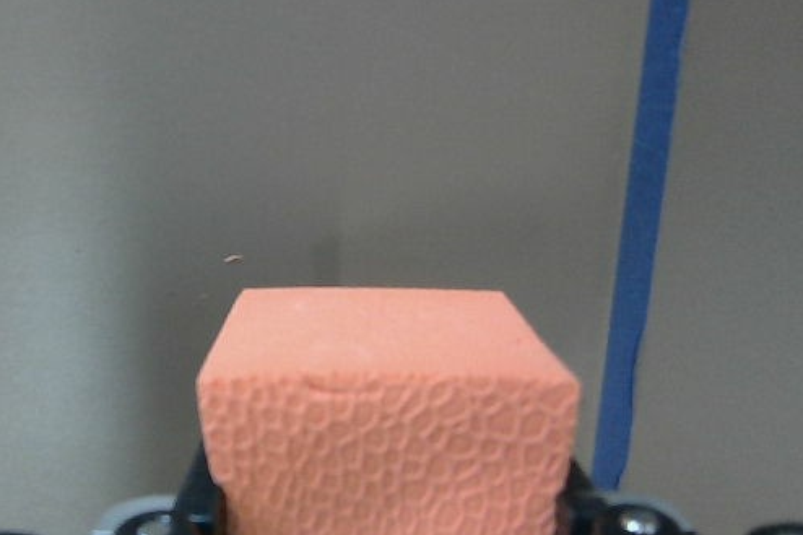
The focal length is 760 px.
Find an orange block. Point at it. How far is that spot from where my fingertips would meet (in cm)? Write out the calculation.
Where the fingertips would meet: pixel (377, 460), depth ≈ 15.9 cm
Orange block: pixel (390, 428), depth ≈ 11.8 cm
Ahead = object depth - fingertip depth = 11.8 - 15.9 = -4.1 cm
Right of the fingertips ≈ -0.1 cm
Down from the fingertips ≈ -1.5 cm
Distance = √(ahead² + right² + down²) = √((-4.1)² + (-0.1)² + (-1.5)²) = 4.4 cm
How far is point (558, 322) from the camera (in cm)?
20.5
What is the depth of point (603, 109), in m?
0.192
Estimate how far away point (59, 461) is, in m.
0.223
